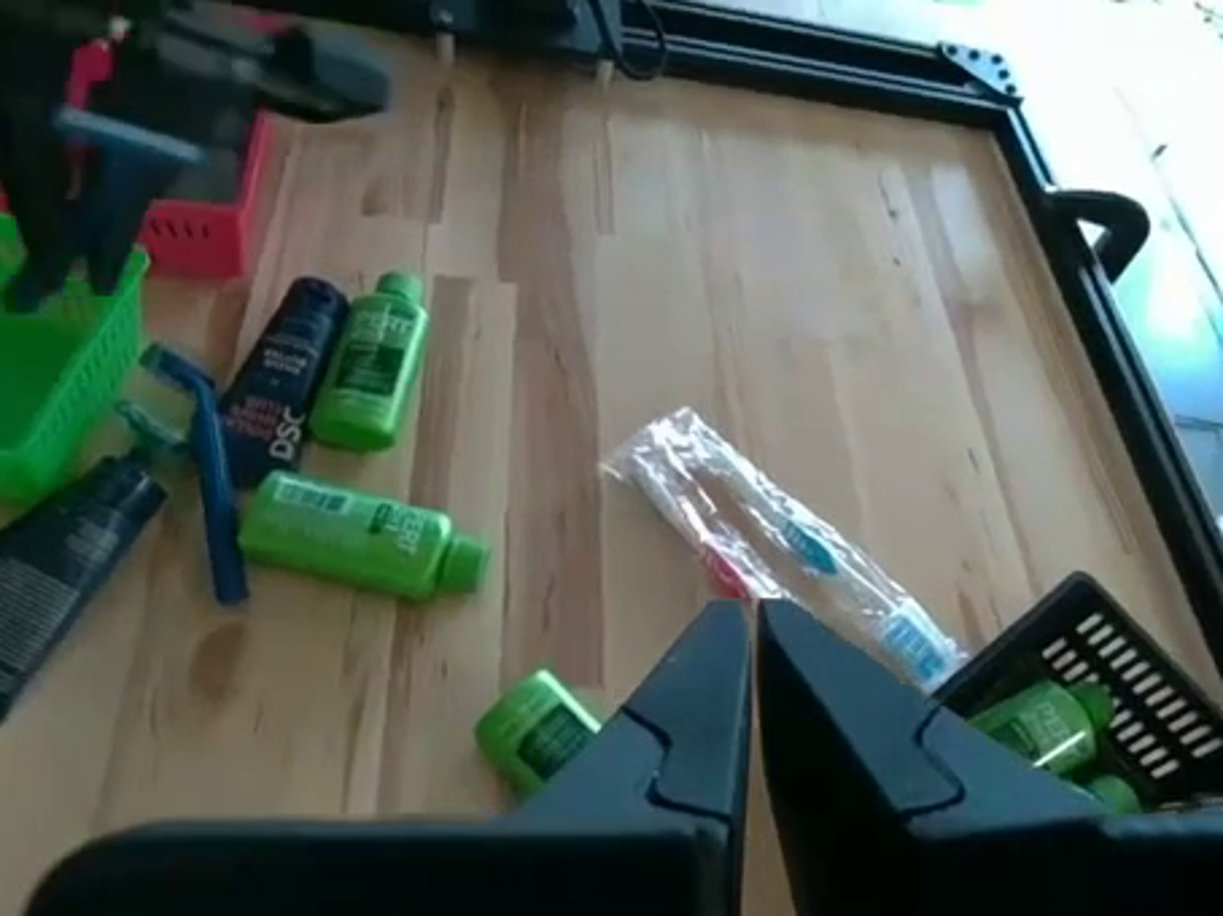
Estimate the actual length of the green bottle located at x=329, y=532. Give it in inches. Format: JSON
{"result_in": 3.8}

